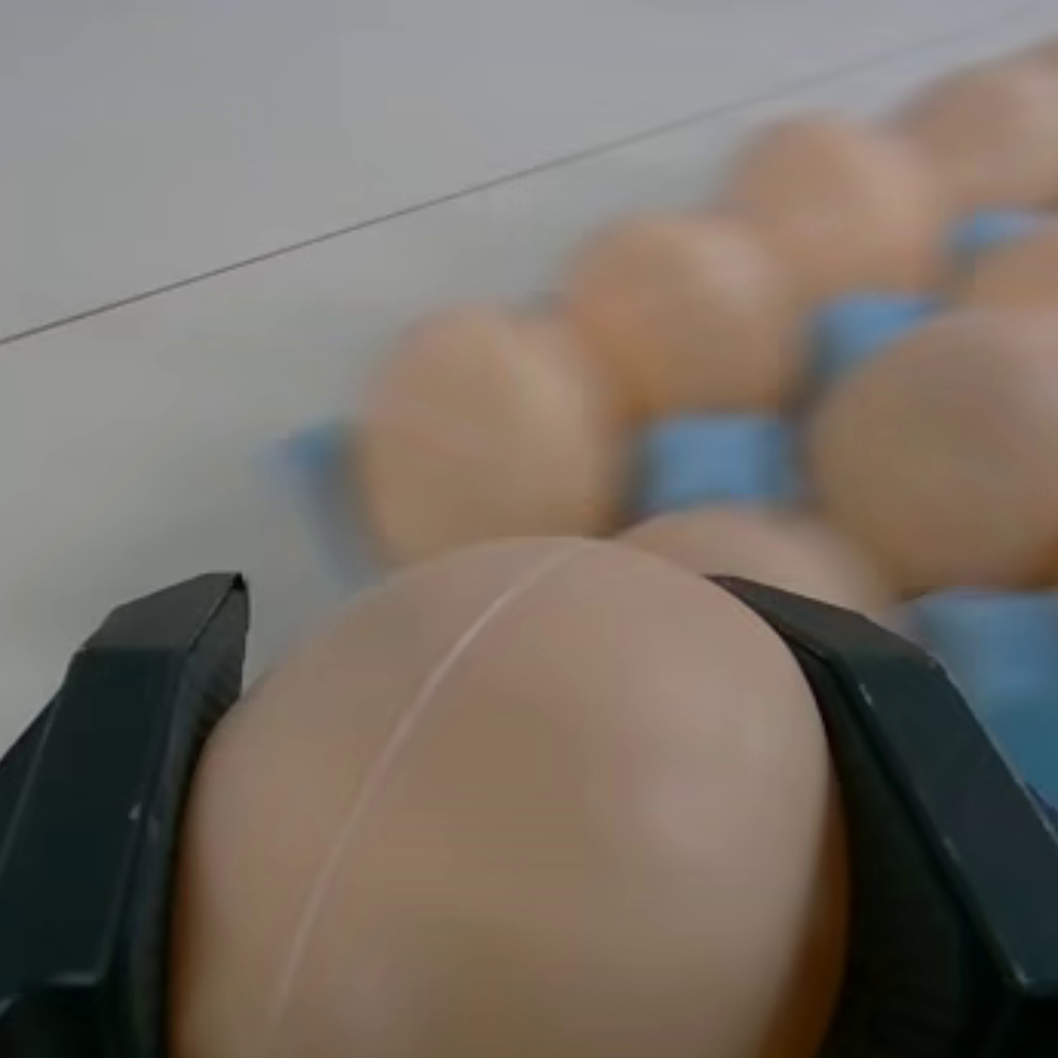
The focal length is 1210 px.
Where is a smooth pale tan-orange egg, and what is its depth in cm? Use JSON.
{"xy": [513, 903], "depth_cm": 6.3}
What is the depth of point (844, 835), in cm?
7.2
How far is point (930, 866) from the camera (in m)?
0.062
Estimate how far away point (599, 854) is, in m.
0.064
